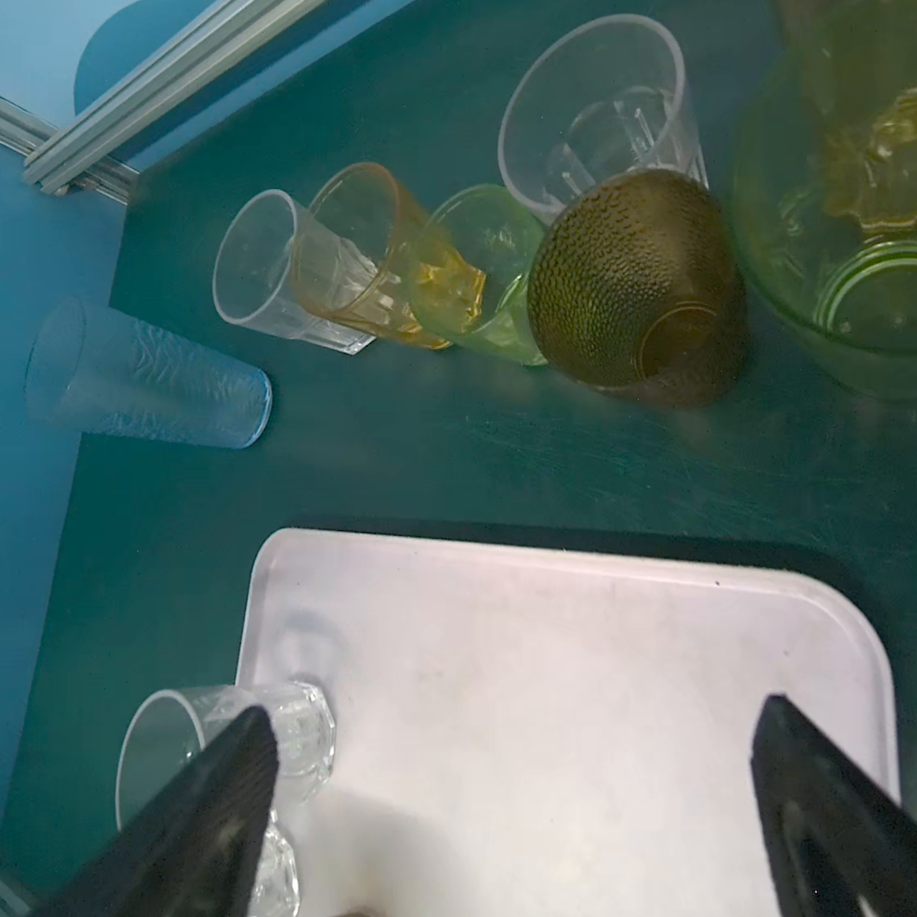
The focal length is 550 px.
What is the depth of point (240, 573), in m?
0.43
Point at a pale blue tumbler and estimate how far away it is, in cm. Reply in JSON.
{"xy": [118, 377], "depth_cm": 35.1}
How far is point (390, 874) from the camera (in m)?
0.30
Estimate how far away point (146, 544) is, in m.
0.51
